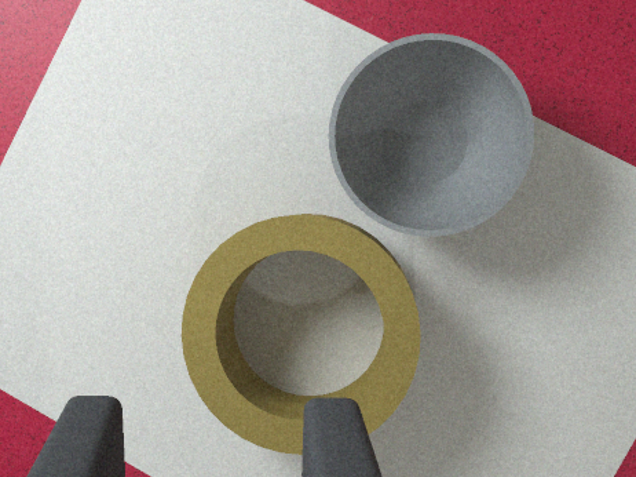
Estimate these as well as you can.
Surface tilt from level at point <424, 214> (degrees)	61
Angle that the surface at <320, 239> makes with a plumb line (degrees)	90
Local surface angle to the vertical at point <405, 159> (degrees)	90
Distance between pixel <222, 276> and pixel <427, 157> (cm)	12
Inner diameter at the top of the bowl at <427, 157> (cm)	8
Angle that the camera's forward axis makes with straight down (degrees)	5
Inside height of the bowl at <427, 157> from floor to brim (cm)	4
